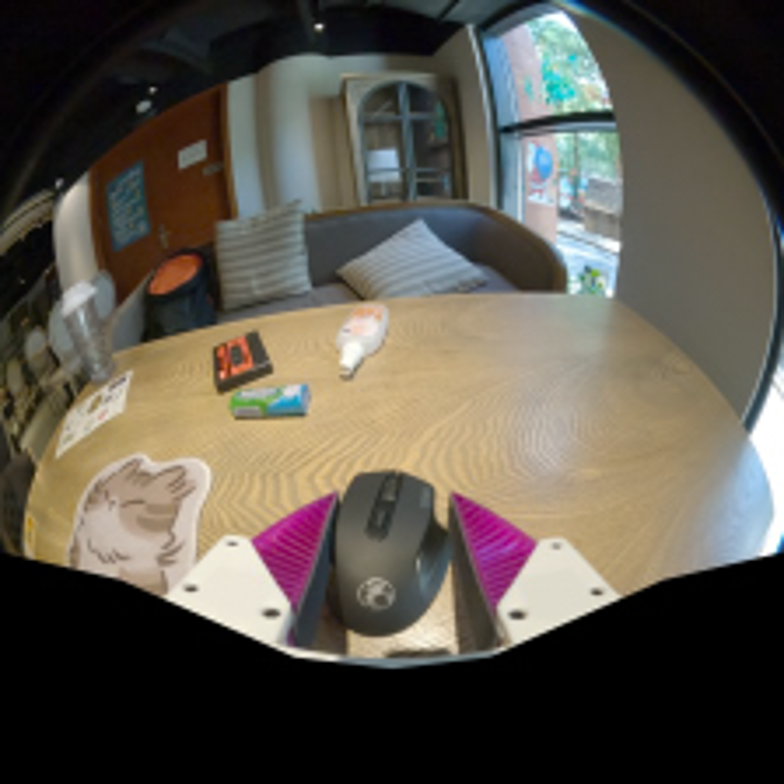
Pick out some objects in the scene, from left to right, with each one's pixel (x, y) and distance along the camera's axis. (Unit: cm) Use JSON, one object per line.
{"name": "black backpack", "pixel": [166, 313], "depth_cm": 96.8}
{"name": "black red cassette tape", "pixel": [243, 358], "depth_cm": 37.5}
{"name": "striped pillow", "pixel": [264, 257], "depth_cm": 113.1}
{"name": "green blue packet", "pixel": [285, 400], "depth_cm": 29.3}
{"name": "white plastic bottle", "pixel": [365, 330], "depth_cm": 38.5}
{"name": "striped pillow", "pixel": [414, 260], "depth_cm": 110.3}
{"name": "gray sofa", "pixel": [516, 260], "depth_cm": 108.8}

